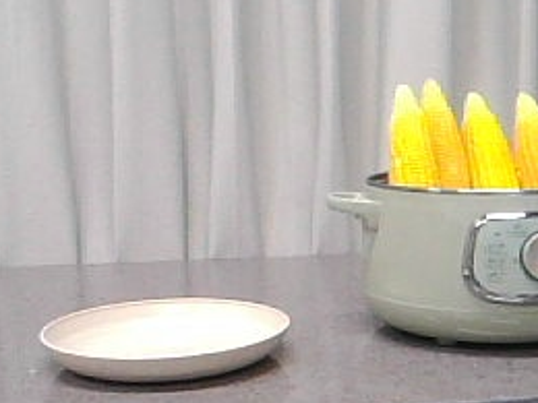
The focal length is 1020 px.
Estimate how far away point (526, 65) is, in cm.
132.9
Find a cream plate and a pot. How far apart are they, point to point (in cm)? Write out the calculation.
Cream plate: pixel (156, 337), depth ≈ 87.3 cm
Pot: pixel (474, 265), depth ≈ 81.4 cm
Difference across the image ≈ 27.3 cm
Depth difference = 87.3 - 81.4 = 5.9 cm
Total distance = √(difference across the image² + depth difference²) = √(27.3² + 5.9²) = 27.9 cm
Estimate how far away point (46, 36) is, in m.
1.22
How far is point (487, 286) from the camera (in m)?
0.81
